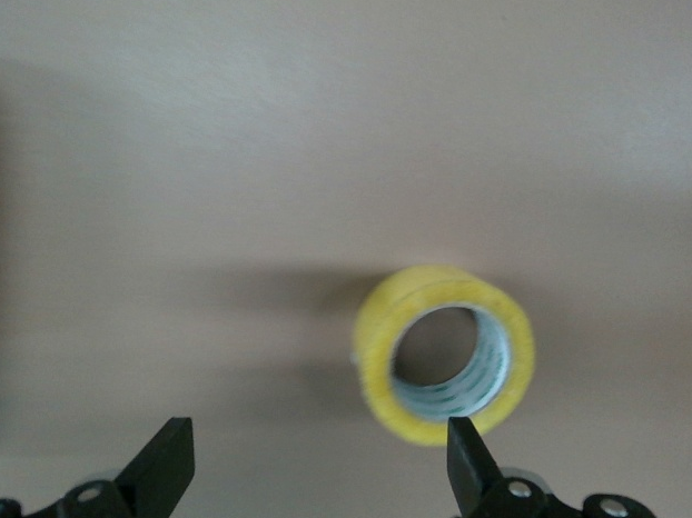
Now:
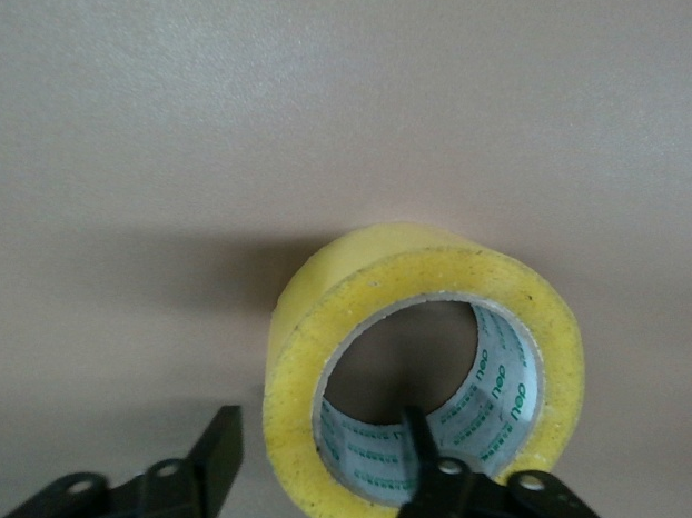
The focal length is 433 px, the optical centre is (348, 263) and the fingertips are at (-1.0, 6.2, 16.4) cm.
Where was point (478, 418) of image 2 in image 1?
[479, 377]
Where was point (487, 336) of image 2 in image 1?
[481, 327]
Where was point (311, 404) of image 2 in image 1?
[387, 364]
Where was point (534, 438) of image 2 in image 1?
[509, 383]
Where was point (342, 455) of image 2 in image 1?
[404, 388]
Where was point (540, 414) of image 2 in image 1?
[510, 368]
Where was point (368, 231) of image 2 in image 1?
[409, 270]
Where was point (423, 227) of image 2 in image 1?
[440, 267]
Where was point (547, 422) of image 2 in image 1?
[516, 373]
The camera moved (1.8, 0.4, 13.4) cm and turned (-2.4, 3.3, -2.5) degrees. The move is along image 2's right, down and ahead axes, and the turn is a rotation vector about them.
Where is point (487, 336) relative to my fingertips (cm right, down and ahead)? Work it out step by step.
Match in image 1: (481, 327)
Lens distortion: small
Corrected for the turn = (481, 327) rotated by (2.4, -3.3, 2.5) degrees = (451, 313)
Disparity in x = 451 - 487 = -36 px
Pixels from centre = 451 - 348 = 103 px
Depth = (focal length * move right - pixels from centre * move ahead) / disparity = (433 * 1.8 - 103 * 13.4) / (-36) = (779.4 - 1380.2) / (-36) = -600.8 / (-36) = 16.7 cm
Right of the camera = (x - centre x) * depth / focal length = (487 - 348) * 16.7 / 433 = 5.4 cm
Down from the camera = (y - centre y) * depth / focal length = (336 - 263) * 16.7 / 433 = 2.8 cm
Offset = (right, down, depth) - fingertips = (5.4, 2.8, 16.7) - (-1.0, 6.2, 16.4) = (6.4, -3.4, 0.3) cm
Between the fingers? no
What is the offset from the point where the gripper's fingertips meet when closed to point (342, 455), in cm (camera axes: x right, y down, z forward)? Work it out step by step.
Match in image 1: (404, 388)
Lens distortion: small
Corrected for the turn = (404, 388) rotated by (2.4, -3.3, 2.5) degrees = (373, 370)
Disparity in y = 370 - 455 = -85 px
Pixels from centre = 370 - 263 = 107 px
Depth = (focal length * move down - pixels from centre * move ahead) / disparity = (433 * 0.4 - 107 * 13.4) / (-85) = (173.2 - 1433.8) / (-85) = -1260.6 / (-85) = 14.8 cm
Right of the camera = (x - centre x) * depth / focal length = (342 - 348) * 14.8 / 433 = -0.2 cm
Down from the camera = (y - centre y) * depth / focal length = (455 - 263) * 14.8 / 433 = 6.6 cm
Offset = (right, down, depth) - fingertips = (-0.2, 6.6, 14.8) - (-1.0, 6.2, 16.4) = (0.8, 0.4, -1.6) cm
Between the fingers? yes
